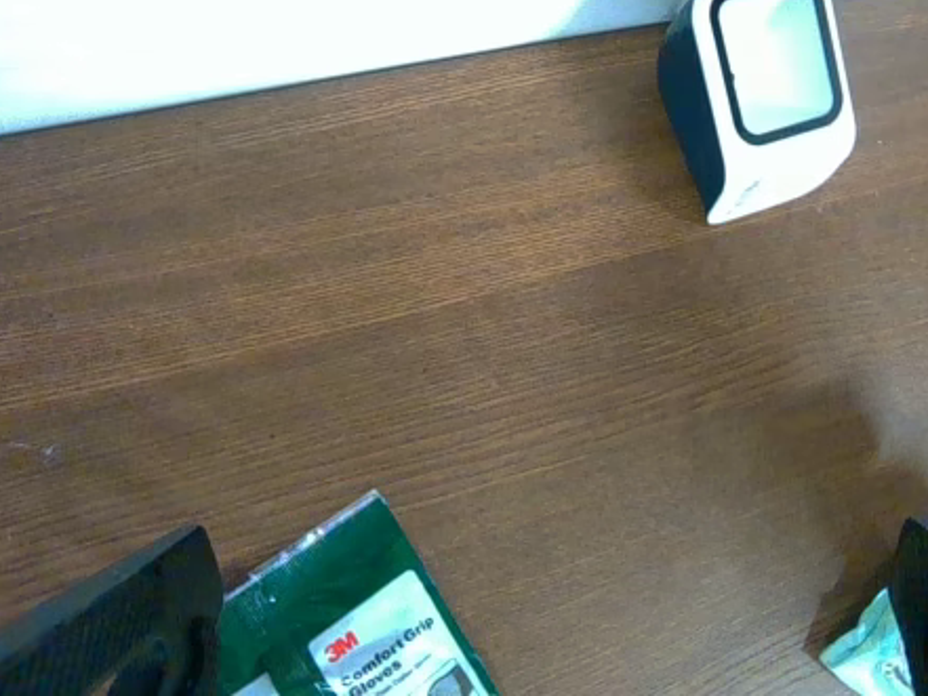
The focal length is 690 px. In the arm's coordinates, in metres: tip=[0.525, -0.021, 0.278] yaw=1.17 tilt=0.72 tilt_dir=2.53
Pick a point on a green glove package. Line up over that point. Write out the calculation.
Green glove package: at (335, 625)
Spot straight below the gripper: (459, 503)
Error right in the picture ≈ -0.058 m
Error up in the picture ≈ -0.060 m
Picture right, in the arm's axes = (cos(yaw), sin(yaw)) = (cos(1.17), sin(1.17)) = (0.390, 0.921)
Picture up, in the arm's axes = (-sin(yaw), cos(yaw)) = (-0.921, 0.390)
Move = error right × picture right + error up × picture up = -0.058 × (0.390, 0.921) + (-0.060) × (-0.921, 0.390) = (0.033, -0.077) m
Target = tip + move = (0.525, -0.021) + (0.033, -0.077) = (0.558, -0.098) m
Distance to move = √(0.033² + (-0.077)²) = 0.084 m
Lined up to begin with (within 0.02 m)? 0.084 ≥ 0.02, so no
